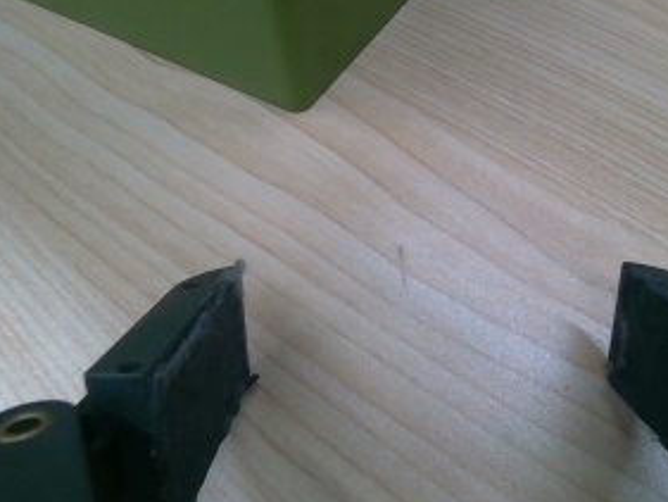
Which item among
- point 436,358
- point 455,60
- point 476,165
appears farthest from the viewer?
point 455,60

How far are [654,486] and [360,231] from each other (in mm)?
79

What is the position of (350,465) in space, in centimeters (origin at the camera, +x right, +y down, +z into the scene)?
(0.3, 4.0, 9.7)

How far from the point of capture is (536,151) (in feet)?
0.432

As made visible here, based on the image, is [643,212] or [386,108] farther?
[386,108]

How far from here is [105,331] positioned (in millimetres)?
116

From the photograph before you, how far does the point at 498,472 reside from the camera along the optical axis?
0.094 metres

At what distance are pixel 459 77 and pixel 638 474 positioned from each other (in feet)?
0.362

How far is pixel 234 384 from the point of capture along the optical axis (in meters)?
0.087

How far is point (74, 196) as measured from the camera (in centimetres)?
13.6

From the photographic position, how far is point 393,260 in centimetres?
11.9

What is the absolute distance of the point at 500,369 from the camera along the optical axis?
0.104m

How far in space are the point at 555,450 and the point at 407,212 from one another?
0.062 metres

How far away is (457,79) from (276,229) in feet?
0.229

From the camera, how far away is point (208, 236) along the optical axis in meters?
0.127

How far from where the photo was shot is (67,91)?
0.156 m

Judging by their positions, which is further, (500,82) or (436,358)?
(500,82)

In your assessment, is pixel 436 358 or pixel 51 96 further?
pixel 51 96

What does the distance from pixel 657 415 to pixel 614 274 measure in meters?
0.046

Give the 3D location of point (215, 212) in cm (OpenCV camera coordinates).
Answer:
(-2.9, -0.9, 13.0)

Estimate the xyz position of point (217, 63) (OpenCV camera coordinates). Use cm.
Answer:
(-3.1, -5.1, 14.6)

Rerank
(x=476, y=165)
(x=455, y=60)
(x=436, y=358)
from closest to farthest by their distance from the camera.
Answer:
(x=436, y=358), (x=476, y=165), (x=455, y=60)
